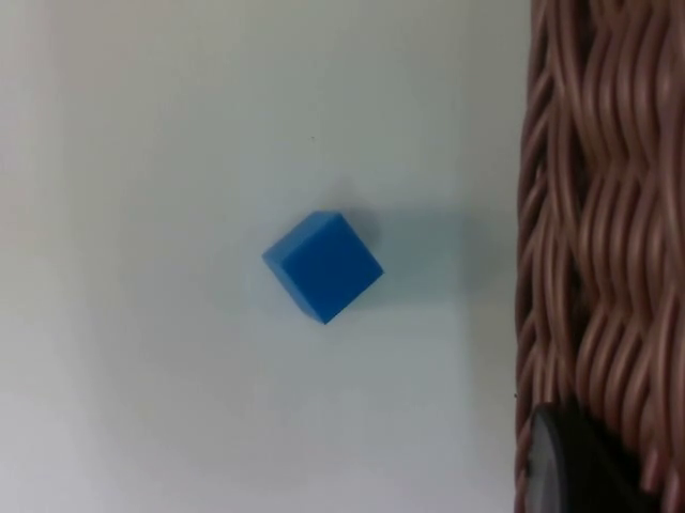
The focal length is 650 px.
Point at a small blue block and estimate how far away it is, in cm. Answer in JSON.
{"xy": [322, 262], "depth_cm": 24.3}
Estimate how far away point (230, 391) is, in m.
0.259
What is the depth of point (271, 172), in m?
0.258
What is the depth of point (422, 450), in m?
0.289
